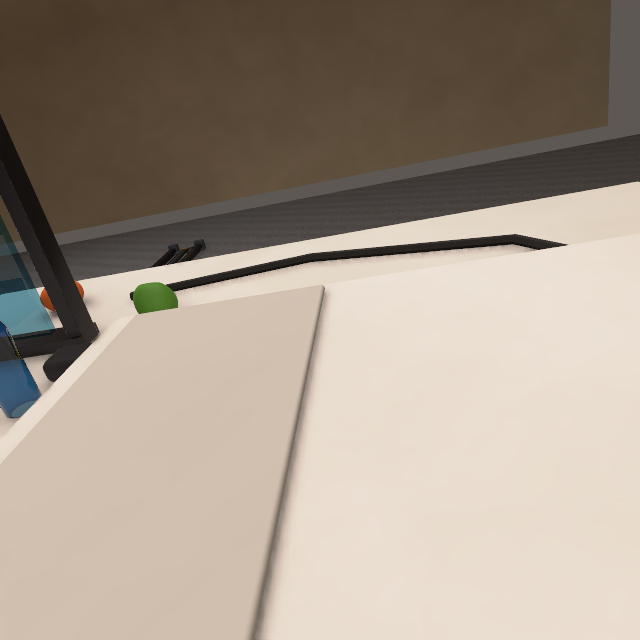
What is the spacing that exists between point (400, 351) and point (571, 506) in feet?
0.384

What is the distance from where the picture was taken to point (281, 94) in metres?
4.888

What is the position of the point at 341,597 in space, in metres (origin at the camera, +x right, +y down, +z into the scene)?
(0.006, 0.079, 0.150)

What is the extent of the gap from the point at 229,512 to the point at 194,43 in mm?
5368

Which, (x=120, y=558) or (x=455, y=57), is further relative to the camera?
(x=455, y=57)

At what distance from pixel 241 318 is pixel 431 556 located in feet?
0.677

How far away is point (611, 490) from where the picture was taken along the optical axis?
0.163 m

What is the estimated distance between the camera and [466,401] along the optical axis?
217mm

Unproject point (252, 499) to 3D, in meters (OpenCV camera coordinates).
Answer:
(-0.024, 0.063, 0.185)

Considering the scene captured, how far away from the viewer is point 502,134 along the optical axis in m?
4.874

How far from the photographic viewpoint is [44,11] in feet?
15.590

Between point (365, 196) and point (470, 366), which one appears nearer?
point (470, 366)

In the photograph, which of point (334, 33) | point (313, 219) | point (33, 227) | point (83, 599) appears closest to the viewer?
point (83, 599)

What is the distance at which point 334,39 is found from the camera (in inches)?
182.90

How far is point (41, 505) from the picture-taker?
0.207 metres

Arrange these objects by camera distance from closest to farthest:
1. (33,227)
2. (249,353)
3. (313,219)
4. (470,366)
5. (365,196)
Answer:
(470,366)
(249,353)
(33,227)
(313,219)
(365,196)

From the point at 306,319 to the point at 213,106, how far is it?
519.9 cm

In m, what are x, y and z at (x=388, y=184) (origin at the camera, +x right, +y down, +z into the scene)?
(0.588, -1.163, 4.506)

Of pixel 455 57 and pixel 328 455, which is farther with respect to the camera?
pixel 455 57

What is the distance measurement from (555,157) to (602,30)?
132.2 centimetres

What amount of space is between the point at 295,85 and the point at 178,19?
1170 millimetres

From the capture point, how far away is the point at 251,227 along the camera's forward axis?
4169 mm

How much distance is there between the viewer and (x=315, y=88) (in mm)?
4839
